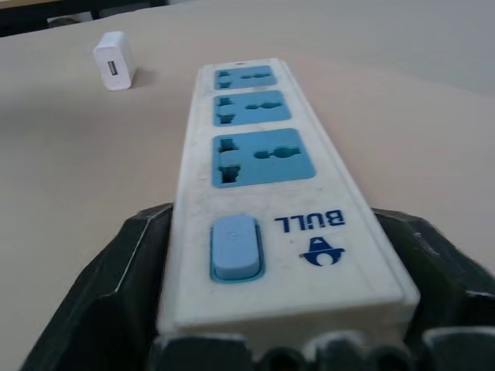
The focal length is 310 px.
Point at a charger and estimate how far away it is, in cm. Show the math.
Location: (114, 61)
Edges: (106, 33), (123, 90)
Size in the image = √((123 − 106)² + (90 − 33)²) = 59 px
True size ≈ 5.6 cm
Distance = focal length × true size ÷ size in the image = 310 × 5.6 ÷ 59 = 29.4 cm
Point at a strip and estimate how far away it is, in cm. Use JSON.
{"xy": [263, 186], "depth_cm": 9.0}
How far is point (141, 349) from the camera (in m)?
0.06
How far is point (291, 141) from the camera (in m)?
0.11
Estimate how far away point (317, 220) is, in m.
0.08
